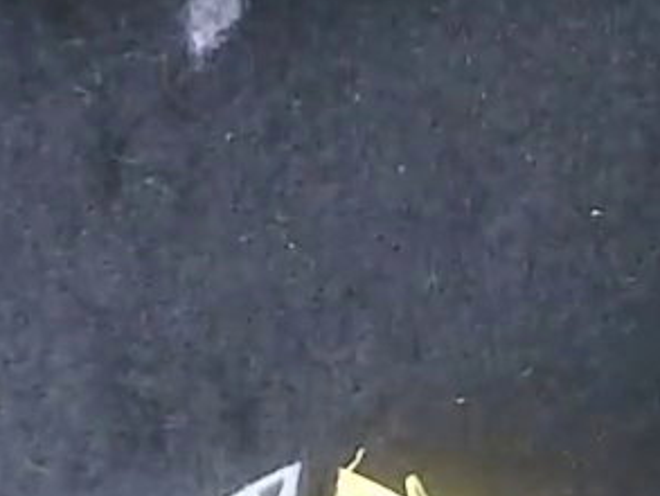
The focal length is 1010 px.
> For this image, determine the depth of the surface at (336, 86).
approx. 17.0 cm
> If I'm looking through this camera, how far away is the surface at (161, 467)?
approx. 15.7 cm
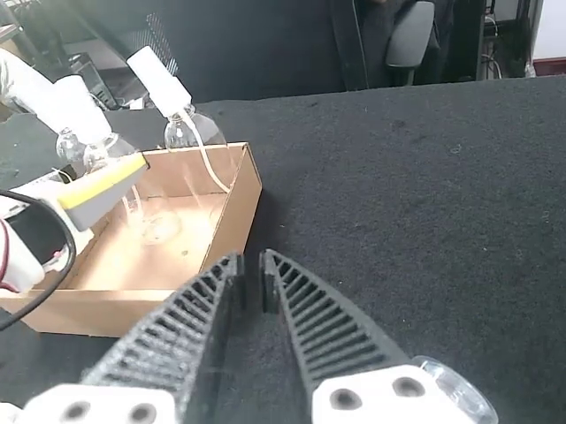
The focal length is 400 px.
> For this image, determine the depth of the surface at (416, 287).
approx. 27.2 cm
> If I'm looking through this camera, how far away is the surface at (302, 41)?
approx. 56.7 cm
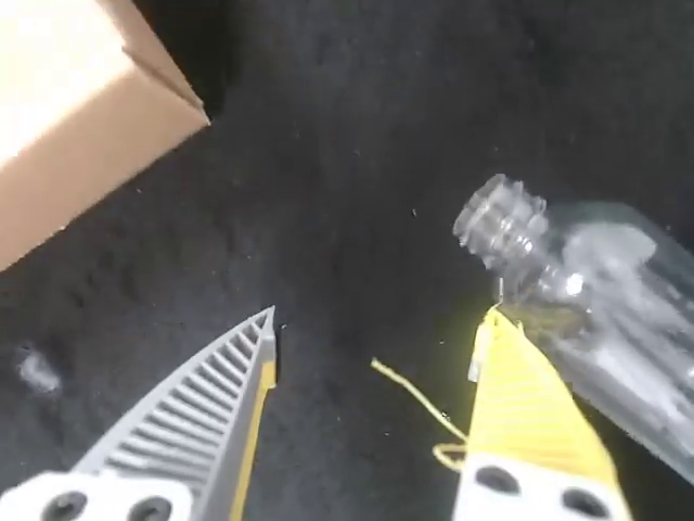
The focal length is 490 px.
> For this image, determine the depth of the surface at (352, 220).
approx. 17.0 cm
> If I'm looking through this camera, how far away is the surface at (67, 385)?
approx. 17.7 cm
